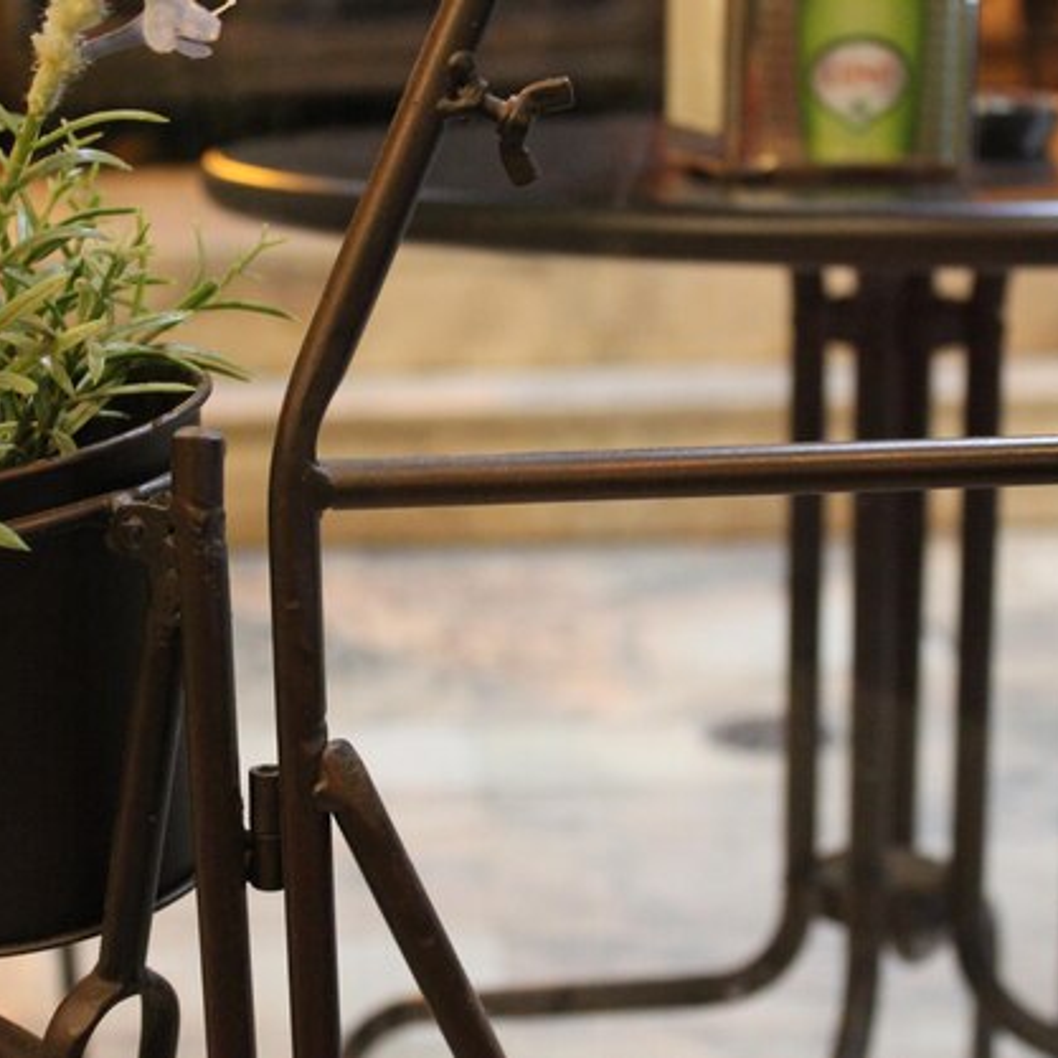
Between the metal rod seen at <143, 800> and the canister label seen at <861, 79>, the nearer to the camera turns out to be the metal rod.
Comparing the spot at pixel <97, 371> and the spot at pixel <523, 211>, the smaller distance from the camera belongs to the spot at pixel <97, 371>.
The depth of the spot at pixel <24, 835> is 96.0cm.
The depth of the spot at pixel <64, 34> is 95.1cm.
The segment joining the canister label seen at <861, 79> and the metal rod seen at <143, 800> has a length of 85.1cm.
